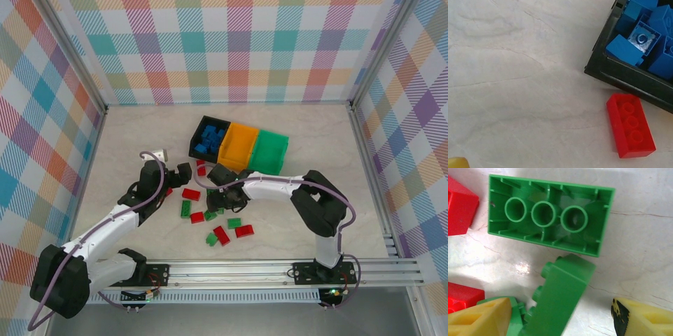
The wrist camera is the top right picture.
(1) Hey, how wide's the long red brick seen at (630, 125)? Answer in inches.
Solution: Something like 1.5 in.
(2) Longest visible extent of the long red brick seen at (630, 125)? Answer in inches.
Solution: It measures roughly 2.7 in.
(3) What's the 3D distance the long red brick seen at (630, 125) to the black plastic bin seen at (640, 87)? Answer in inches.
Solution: Approximately 1.7 in.
